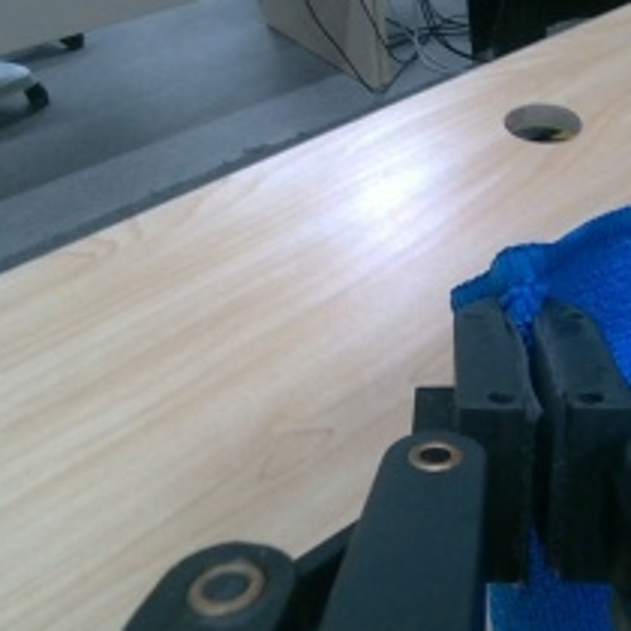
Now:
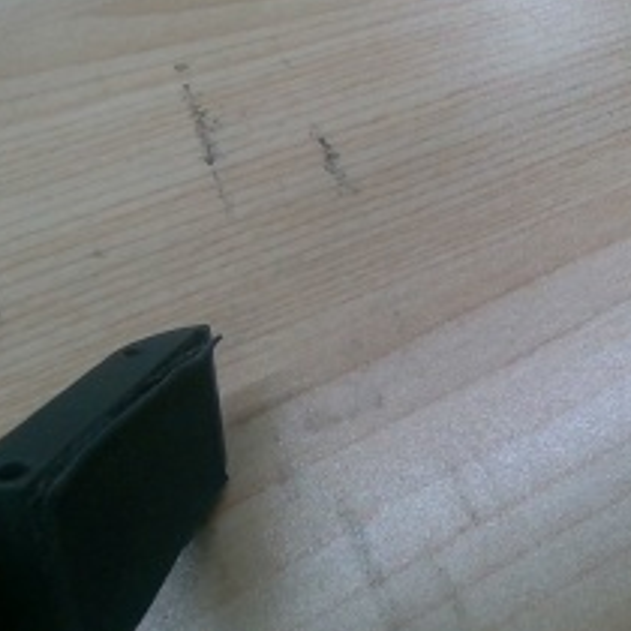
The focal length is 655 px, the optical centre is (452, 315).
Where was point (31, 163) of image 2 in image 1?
out of view
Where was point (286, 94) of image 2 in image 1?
out of view
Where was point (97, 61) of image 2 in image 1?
out of view
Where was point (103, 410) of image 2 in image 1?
on the gripper
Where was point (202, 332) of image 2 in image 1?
on the gripper
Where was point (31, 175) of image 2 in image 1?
out of view
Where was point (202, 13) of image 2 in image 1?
out of view
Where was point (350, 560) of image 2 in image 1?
out of view
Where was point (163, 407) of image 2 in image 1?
on the gripper
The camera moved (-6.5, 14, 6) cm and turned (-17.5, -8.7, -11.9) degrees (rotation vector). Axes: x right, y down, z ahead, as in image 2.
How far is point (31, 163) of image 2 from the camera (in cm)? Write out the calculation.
In image 1: out of view, so can't triangulate
Depth ≈ 12.6 cm
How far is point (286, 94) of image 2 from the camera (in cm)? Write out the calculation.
In image 1: out of view, so can't triangulate
Depth ≈ 13.3 cm
